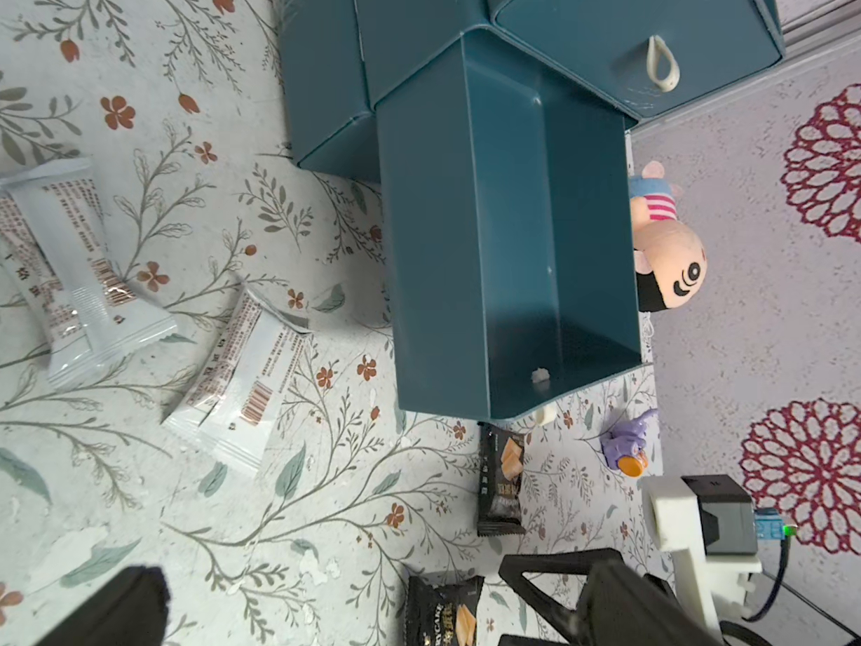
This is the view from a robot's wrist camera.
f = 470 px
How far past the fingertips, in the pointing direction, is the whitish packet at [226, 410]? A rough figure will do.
0.13 m
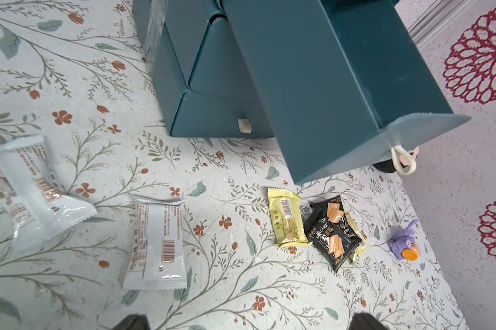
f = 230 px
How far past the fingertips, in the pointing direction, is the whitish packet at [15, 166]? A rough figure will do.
0.11 m
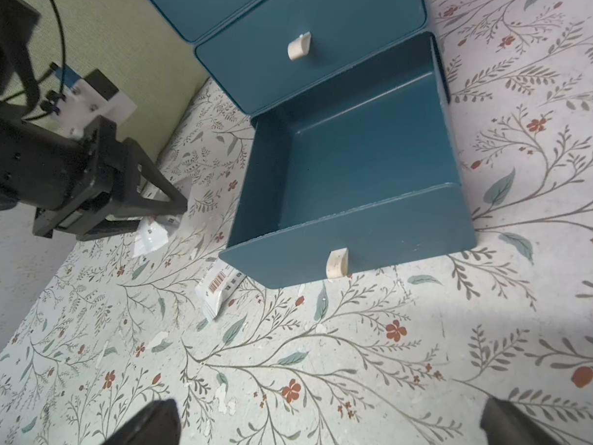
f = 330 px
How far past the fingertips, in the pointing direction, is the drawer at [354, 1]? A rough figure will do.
0.23 m
